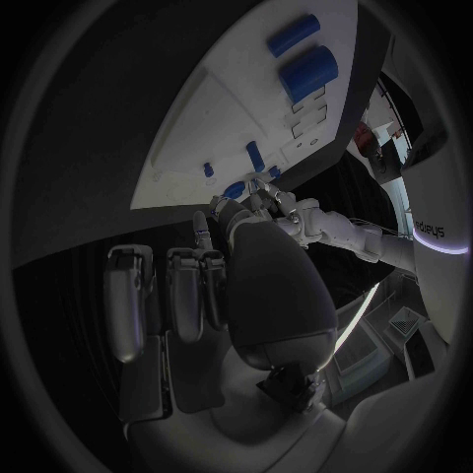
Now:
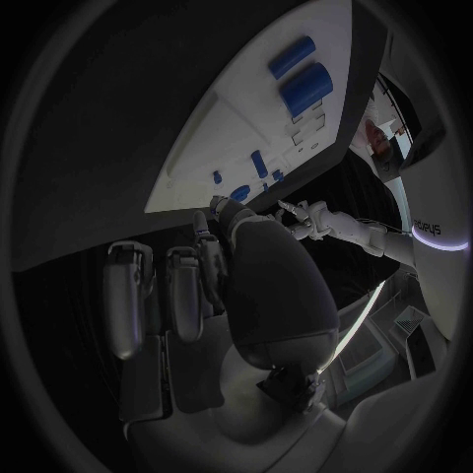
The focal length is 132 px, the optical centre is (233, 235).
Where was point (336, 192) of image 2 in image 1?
[332, 192]
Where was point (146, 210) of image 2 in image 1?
[132, 206]
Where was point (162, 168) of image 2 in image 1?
[146, 158]
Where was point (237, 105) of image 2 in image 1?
[231, 86]
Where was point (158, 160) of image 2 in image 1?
[141, 148]
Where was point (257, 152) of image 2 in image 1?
[253, 143]
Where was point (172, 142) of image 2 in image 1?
[157, 128]
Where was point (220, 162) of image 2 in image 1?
[211, 152]
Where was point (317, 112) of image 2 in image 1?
[319, 103]
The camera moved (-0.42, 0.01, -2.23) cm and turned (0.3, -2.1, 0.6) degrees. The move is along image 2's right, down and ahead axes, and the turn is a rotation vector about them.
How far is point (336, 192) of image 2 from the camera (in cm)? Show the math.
Same point in image 1: (332, 192)
Lens distortion: too large to triangulate
Estimated depth ≈ 104.4 cm
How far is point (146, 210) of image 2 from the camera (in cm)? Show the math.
Same point in image 1: (132, 206)
Lens distortion: too large to triangulate
Estimated depth ≈ 21.9 cm
